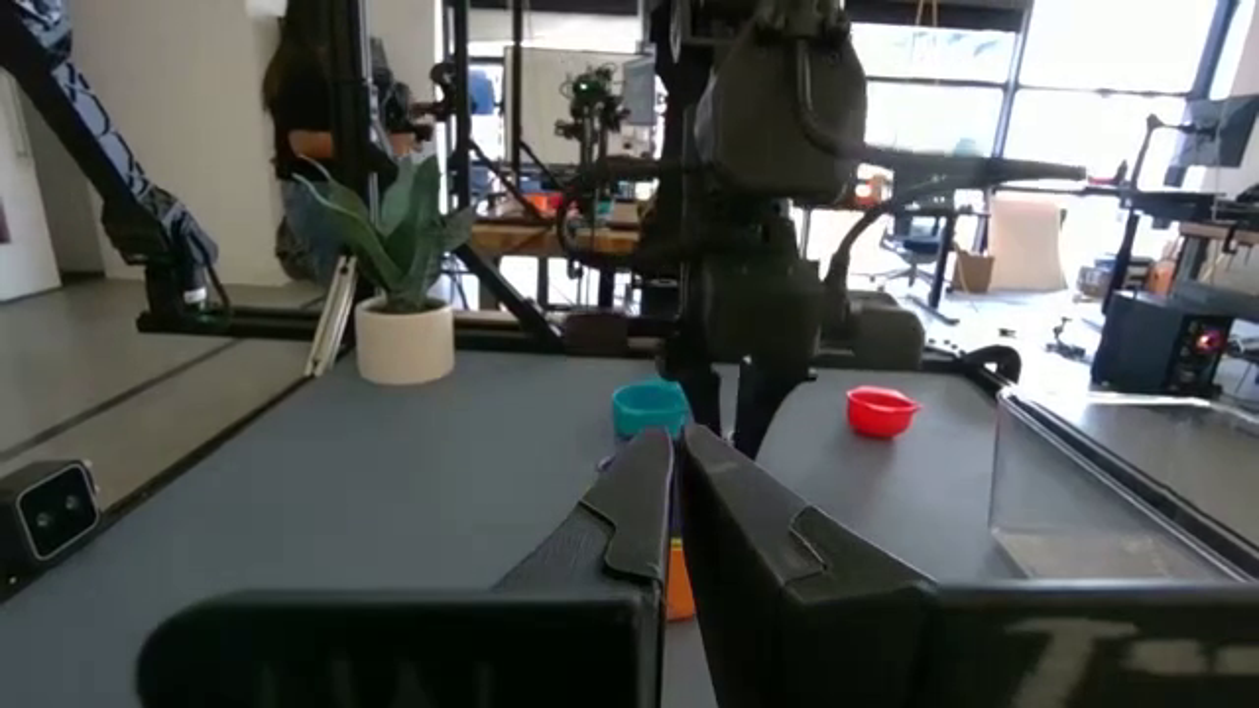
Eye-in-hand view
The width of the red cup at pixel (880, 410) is 57 millimeters.
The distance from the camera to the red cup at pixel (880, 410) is 565 millimeters.
